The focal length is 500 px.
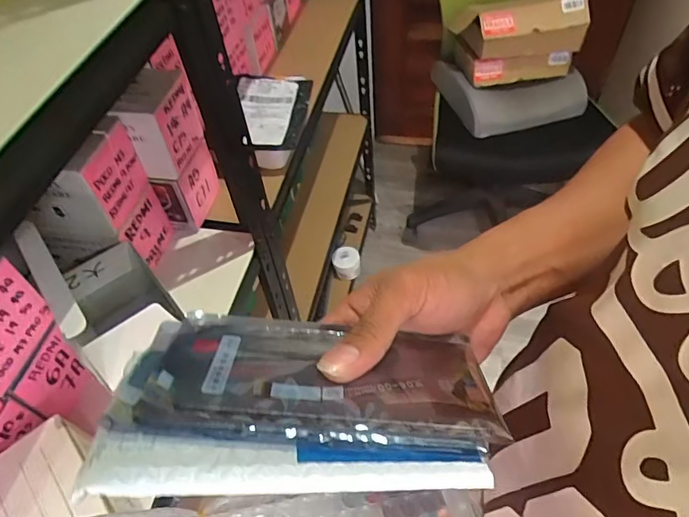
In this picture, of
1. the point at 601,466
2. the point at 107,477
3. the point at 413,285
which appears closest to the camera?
the point at 107,477

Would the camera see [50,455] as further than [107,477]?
Yes

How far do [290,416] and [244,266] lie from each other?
0.483 meters

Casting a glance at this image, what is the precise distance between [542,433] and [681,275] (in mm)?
129

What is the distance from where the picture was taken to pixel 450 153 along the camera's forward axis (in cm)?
127.8

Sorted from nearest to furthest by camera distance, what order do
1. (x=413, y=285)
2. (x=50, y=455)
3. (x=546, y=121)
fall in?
1. (x=413, y=285)
2. (x=50, y=455)
3. (x=546, y=121)

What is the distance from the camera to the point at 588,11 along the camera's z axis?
3.957 ft

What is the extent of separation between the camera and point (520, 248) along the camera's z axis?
1.027ft

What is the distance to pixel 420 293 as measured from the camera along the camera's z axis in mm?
269

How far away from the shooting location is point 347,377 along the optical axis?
251 millimetres

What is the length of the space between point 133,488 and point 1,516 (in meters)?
0.319

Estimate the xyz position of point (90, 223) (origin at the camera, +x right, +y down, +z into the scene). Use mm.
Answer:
(-303, -41, 596)

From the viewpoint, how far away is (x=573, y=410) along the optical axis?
249mm

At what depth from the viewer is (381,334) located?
26.0cm

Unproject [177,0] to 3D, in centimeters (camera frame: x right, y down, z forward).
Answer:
(-14.8, -22.9, 44.4)

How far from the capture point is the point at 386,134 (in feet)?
6.685

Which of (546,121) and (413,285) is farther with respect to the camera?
(546,121)

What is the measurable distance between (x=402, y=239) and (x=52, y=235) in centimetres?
122.7

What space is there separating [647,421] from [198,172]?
2.044ft

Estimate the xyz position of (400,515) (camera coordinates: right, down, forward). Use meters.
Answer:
(0.025, 0.113, 0.218)

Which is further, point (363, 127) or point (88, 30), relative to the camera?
point (363, 127)

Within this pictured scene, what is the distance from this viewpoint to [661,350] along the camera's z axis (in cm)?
19.0

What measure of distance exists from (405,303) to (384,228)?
5.055ft
